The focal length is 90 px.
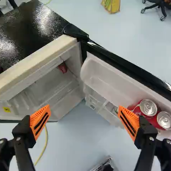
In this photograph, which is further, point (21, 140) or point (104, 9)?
point (104, 9)

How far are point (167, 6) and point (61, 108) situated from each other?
8.640ft

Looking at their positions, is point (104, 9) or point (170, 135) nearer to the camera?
point (170, 135)

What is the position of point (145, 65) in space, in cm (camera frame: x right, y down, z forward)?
(82.9, -27.0, 118.5)

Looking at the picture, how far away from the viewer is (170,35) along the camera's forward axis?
139.8cm

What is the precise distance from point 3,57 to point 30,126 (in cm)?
31.3

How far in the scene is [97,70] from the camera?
0.367m

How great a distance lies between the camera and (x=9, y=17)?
387 millimetres

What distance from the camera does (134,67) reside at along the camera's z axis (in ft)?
0.850

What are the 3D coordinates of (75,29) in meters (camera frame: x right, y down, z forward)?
(-0.035, -0.198, 0.309)

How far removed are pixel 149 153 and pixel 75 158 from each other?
0.963m

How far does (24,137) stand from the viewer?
10.3 centimetres

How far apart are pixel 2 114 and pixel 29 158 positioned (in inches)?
14.48

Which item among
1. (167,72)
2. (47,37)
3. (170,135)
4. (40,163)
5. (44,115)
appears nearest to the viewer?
(44,115)

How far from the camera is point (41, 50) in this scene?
0.292 meters

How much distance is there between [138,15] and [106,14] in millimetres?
603

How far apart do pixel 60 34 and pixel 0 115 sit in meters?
0.385

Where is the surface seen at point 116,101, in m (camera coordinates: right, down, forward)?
(0.139, 0.072, 0.384)

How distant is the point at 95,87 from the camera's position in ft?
1.355

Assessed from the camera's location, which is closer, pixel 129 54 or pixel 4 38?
pixel 4 38

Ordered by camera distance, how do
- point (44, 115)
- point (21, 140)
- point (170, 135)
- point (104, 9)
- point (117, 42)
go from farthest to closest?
point (104, 9) > point (117, 42) > point (170, 135) > point (44, 115) > point (21, 140)

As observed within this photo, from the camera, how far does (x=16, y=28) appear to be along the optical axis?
1.142 ft

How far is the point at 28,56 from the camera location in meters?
0.283
